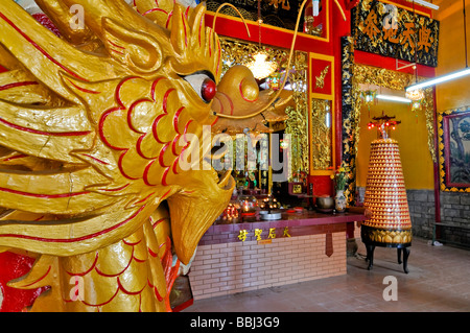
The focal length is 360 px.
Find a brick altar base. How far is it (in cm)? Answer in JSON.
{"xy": [266, 263], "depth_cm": 425.2}
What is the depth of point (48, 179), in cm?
138.5
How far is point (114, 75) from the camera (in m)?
1.41
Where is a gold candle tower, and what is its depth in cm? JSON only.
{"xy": [386, 197], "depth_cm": 461.7}
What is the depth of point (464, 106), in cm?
627.0
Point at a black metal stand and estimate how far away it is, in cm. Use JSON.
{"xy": [375, 243], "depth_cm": 472.9}
